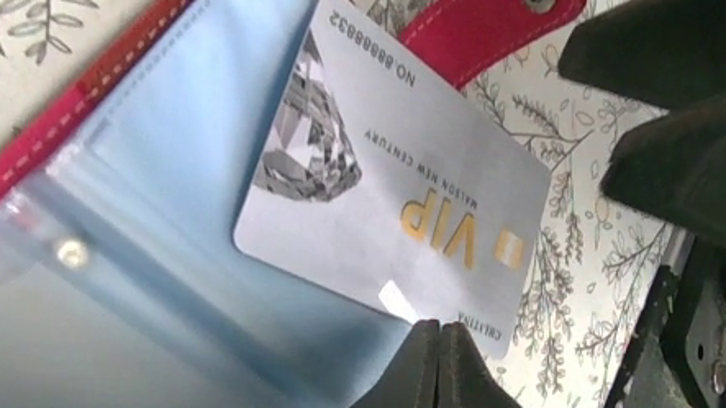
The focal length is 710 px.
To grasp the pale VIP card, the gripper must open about 2 inches.
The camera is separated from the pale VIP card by 6 inches.
